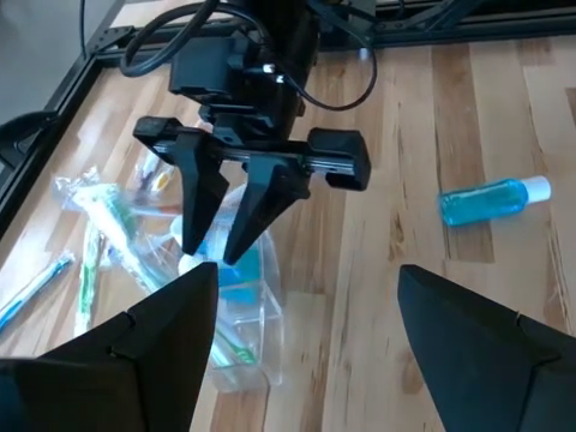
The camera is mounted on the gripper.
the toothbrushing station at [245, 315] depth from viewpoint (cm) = 32
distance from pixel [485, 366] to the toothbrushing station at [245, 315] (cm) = 26
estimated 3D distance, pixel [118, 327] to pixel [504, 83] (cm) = 50
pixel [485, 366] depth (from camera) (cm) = 7
